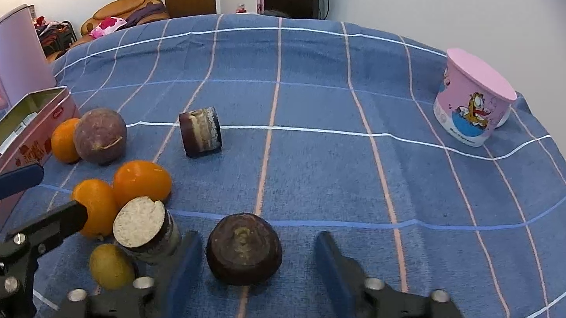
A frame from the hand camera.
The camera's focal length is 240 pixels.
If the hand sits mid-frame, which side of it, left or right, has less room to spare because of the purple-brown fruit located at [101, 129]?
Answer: Left
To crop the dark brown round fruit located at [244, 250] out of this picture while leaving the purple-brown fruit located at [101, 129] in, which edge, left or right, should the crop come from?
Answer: Right
